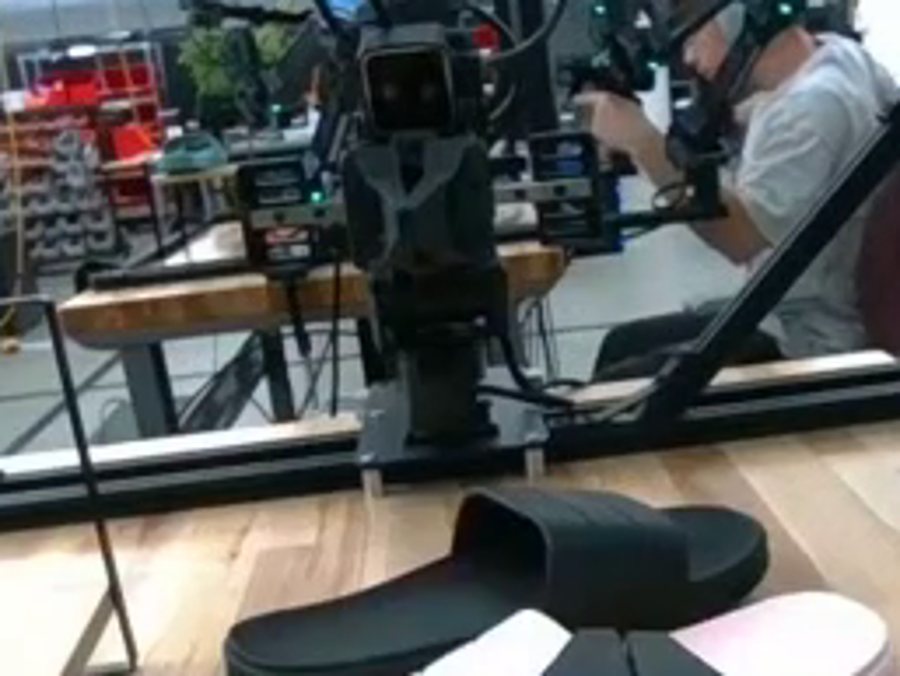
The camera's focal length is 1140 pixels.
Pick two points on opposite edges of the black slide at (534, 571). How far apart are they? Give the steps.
True size: about 26.0 cm
Opposite edges: (225, 659), (737, 514)
Size in the image = sqrt((737 - 225)^2 + (659 - 514)^2) = 532 px
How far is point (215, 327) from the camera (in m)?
1.803
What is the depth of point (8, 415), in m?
4.474
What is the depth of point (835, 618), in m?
0.459
